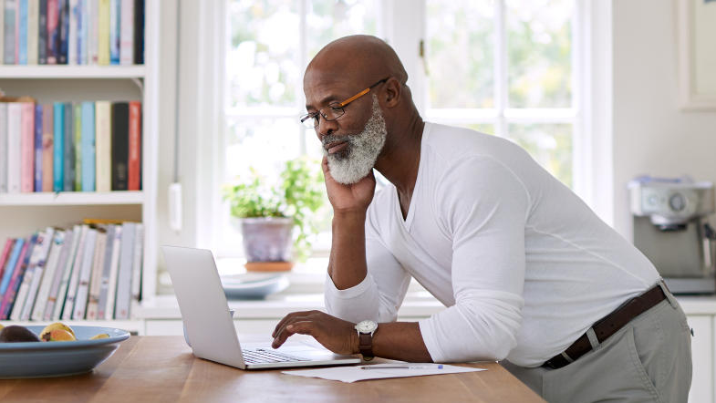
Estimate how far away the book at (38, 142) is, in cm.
293.8
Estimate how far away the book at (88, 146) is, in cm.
294.9
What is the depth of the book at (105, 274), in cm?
289.6
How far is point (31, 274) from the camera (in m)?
2.902
